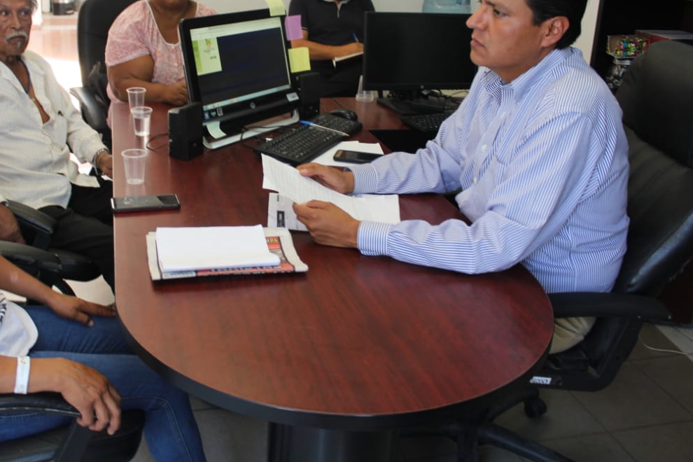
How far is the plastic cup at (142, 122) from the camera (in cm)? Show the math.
Opposite edges: (143, 105), (143, 138)
Physical size ≈ 10.3 cm
Apparent size = 138 - 105 = 33 px
Focal length ≈ 700 px
Depth = focal length * physical size / apparent size = 700 * 10.3 / 33 = 218.5 cm
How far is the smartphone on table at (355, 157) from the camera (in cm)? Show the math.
Opposite edges: (336, 151), (382, 156)
Physical size ≈ 13.7 cm
Apparent size = sqrt((382 - 336)^2 + (156 - 151)^2) = 46 px
Depth = focal length * physical size / apparent size = 700 * 13.7 / 46 = 208.5 cm
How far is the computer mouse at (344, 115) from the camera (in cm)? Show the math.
Opposite edges: (329, 112), (357, 118)
Physical size ≈ 10.6 cm
Apparent size = sqrt((357 - 329)^2 + (118 - 112)^2) = 29 px
Depth = focal length * physical size / apparent size = 700 * 10.6 / 29 = 255.9 cm
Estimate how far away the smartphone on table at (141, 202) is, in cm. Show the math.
Opposite edges: (111, 205), (179, 201)
Physical size ≈ 16.5 cm
Apparent size = sqrt((179 - 111)^2 + (205 - 201)^2) = 68 px
Depth = focal length * physical size / apparent size = 700 * 16.5 / 68 = 169.9 cm
